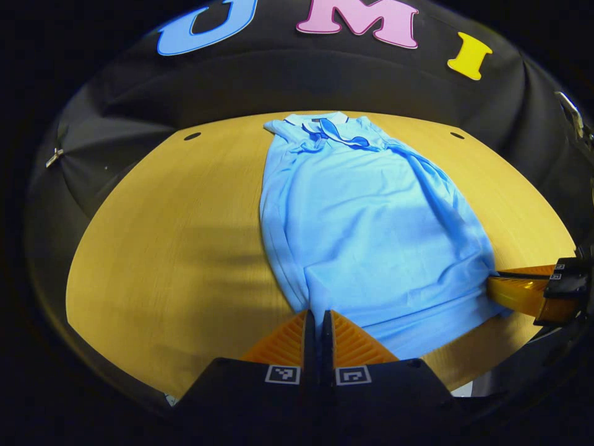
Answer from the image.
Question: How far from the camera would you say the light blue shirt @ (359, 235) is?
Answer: about 19.6 cm

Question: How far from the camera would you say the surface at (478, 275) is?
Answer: about 13.8 cm

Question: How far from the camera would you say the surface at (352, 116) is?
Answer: about 50.0 cm

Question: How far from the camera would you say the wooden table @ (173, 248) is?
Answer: about 20.0 cm

